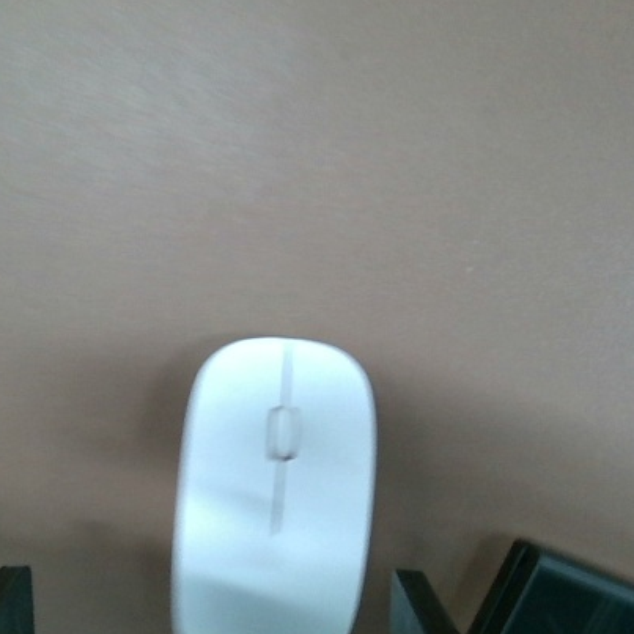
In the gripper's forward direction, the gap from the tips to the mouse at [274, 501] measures 2.1 centimeters.
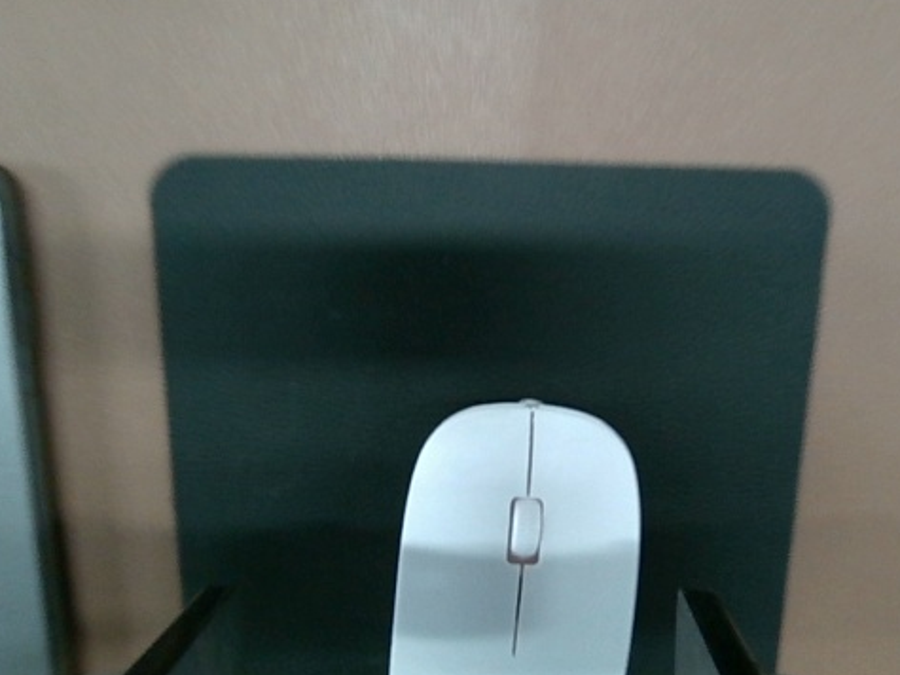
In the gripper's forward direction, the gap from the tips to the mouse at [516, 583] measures 1.6 centimeters.
